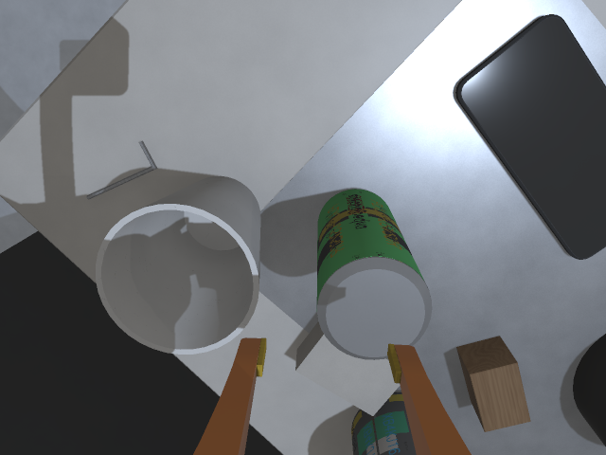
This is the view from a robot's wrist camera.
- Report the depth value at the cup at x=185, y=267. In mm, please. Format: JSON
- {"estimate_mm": 322}
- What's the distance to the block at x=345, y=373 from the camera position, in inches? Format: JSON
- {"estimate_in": 14.0}
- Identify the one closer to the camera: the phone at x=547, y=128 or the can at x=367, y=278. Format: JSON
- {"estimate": "can"}
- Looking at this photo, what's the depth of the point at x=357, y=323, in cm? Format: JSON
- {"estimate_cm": 22.6}
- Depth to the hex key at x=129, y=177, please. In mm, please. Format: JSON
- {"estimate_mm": 343}
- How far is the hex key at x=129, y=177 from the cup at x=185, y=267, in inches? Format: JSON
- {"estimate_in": 3.1}
